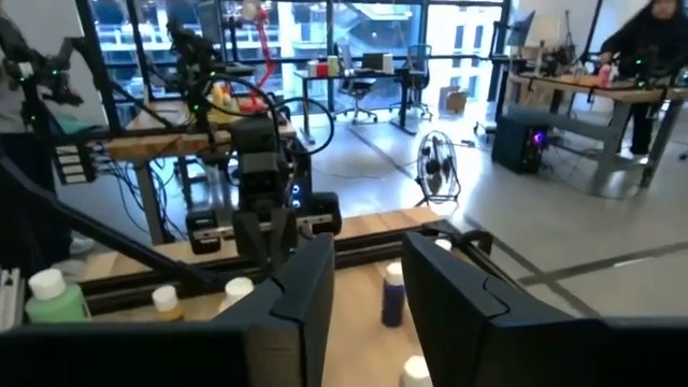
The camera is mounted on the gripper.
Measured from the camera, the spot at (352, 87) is 14.9 feet away.
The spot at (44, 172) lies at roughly 4.7 feet from the camera.
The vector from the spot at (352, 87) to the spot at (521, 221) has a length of 9.2 feet.
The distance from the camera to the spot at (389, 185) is 9.9 feet.
